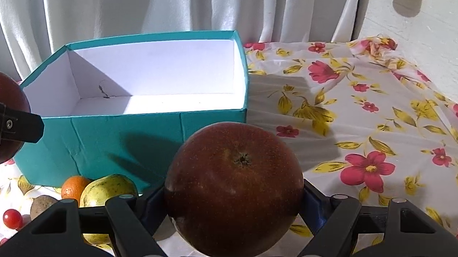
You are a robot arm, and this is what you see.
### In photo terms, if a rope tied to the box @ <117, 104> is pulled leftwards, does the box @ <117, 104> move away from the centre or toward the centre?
Away from the centre

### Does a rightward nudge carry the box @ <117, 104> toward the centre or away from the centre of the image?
Toward the centre

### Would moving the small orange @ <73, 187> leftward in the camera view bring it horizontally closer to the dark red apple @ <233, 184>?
No

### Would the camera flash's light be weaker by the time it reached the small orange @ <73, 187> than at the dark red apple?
Yes

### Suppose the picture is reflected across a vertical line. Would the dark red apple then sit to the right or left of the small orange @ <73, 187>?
Left

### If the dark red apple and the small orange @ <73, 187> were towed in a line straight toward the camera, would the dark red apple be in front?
Yes

